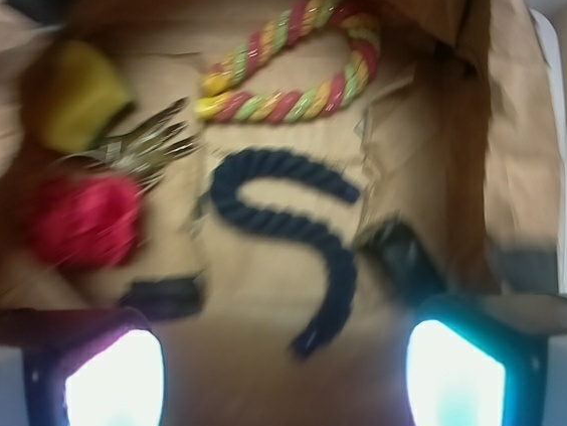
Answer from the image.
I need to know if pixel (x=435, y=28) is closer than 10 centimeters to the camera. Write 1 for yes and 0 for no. 0
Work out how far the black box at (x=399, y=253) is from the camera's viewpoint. 17.0 centimeters.
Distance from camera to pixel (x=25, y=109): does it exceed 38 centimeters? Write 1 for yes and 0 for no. 0
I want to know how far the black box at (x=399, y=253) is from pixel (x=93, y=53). Close to 20.5 centimeters.
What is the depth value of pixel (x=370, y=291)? 20.6 centimeters.
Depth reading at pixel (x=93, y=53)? It's 18.3 centimeters away.
